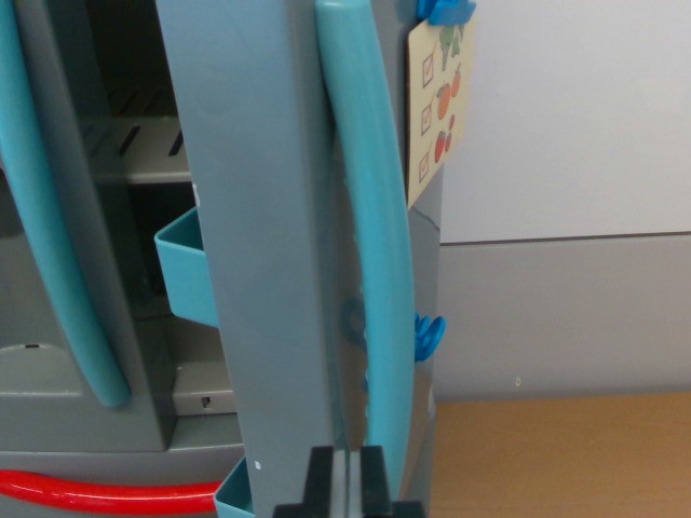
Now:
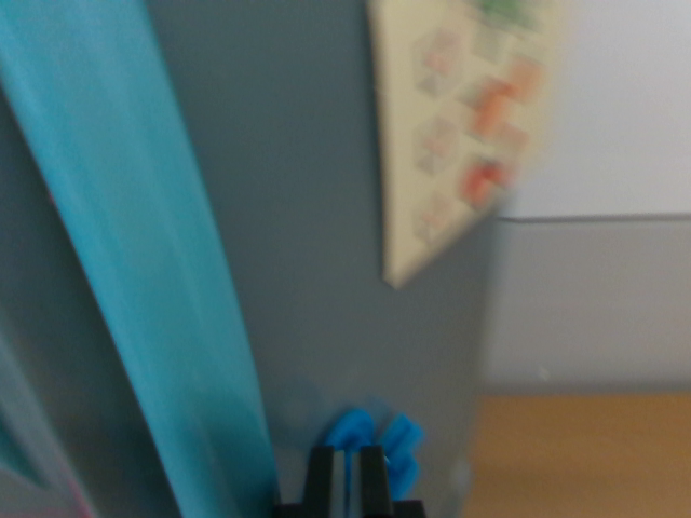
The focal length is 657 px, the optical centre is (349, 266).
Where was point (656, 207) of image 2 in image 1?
[605, 230]
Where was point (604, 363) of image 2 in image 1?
[576, 368]
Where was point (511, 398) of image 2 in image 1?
[499, 399]
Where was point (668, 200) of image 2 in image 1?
[614, 224]
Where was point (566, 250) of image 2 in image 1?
[536, 266]
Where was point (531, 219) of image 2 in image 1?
[506, 240]
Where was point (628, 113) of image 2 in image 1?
[574, 154]
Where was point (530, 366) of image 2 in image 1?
[514, 371]
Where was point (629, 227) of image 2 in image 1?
[585, 246]
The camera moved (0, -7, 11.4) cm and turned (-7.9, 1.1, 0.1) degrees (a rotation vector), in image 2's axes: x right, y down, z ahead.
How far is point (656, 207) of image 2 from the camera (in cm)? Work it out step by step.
Same point in image 1: (605, 230)
Lens distortion: small
Corrected for the turn = (605, 230) rotated by (7.9, -1.1, -0.1) degrees = (595, 138)
Disparity in y = 138 − 207 = -69 px
Pixels from centre = 138 − 266 = -128 px
Depth = (focal length × move down − pixels from centre × move ahead) ÷ disparity = (657 × (-7) − (-128) × 11.4) ÷ (-69) = (-4599 − (-1459.2)) ÷ (-69) = -3139.8 ÷ (-69) = 45.5 cm
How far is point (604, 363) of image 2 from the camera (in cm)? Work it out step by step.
Same point in image 1: (576, 368)
Lens distortion: small
Corrected for the turn = (576, 368) rotated by (7.9, -1.1, -0.1) degrees = (560, 276)
Disparity in y = 276 − 363 = -87 px
Pixels from centre = 276 − 266 = 10 px
Depth = (focal length × move down − pixels from centre × move ahead) ÷ disparity = (657 × (-7) − 10 × 11.4) ÷ (-87) = (-4599 − 114) ÷ (-87) = -4713 ÷ (-87) = 54.2 cm
